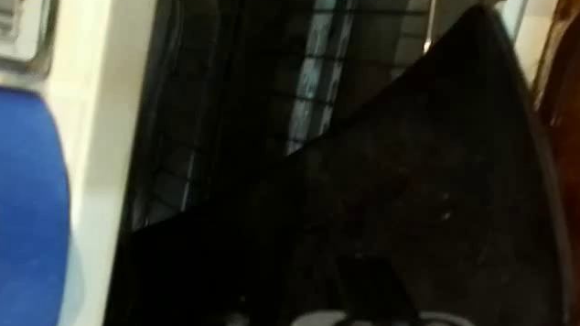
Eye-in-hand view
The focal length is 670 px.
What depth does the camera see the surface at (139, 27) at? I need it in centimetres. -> Roughly 18.8 cm.
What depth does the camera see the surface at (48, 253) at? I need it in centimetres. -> Roughly 18.3 cm.
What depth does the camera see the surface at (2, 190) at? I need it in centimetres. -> Roughly 18.0 cm.
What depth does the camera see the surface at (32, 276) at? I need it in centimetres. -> Roughly 18.1 cm.
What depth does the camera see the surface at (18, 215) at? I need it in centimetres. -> Roughly 18.0 cm.
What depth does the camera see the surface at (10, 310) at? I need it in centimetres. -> Roughly 18.0 cm.
